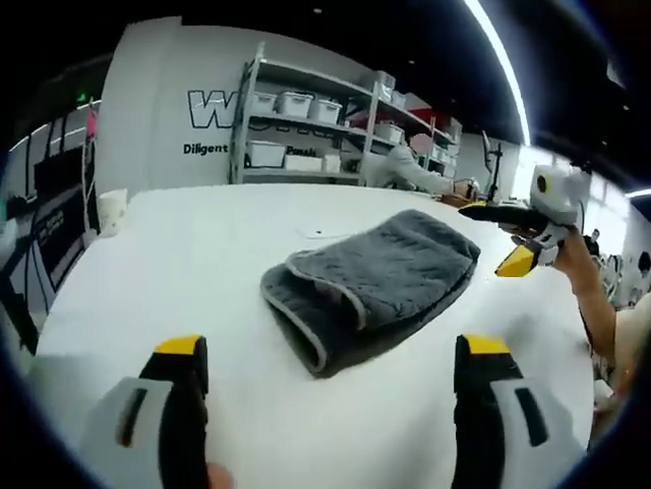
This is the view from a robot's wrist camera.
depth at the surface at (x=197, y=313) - 17.8 cm
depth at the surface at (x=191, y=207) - 48.6 cm
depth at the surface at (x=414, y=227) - 35.0 cm
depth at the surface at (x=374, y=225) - 52.8 cm
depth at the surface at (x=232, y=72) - 168.1 cm
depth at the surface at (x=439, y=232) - 33.5 cm
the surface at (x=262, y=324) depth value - 18.6 cm
